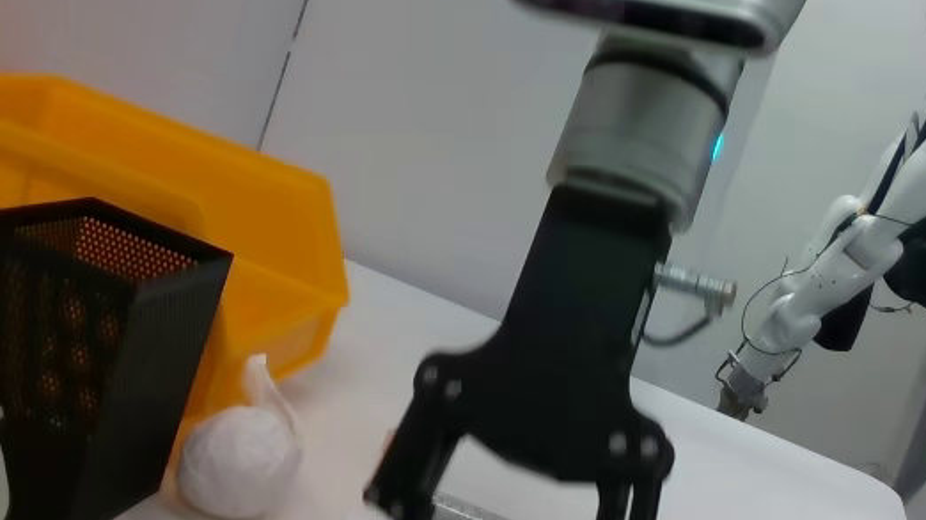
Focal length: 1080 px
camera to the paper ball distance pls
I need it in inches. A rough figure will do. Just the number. 18
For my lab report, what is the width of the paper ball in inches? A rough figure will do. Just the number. 2
